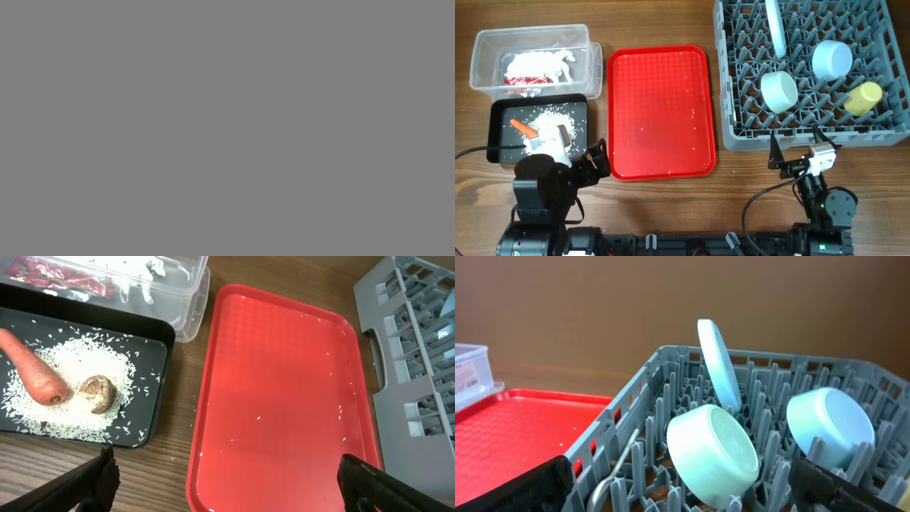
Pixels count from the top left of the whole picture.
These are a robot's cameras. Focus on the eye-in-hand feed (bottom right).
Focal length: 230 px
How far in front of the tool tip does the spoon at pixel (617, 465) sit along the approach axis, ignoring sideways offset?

I'd say 15.9 cm.

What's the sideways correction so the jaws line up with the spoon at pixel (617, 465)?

I'd say 8.3 cm to the left.

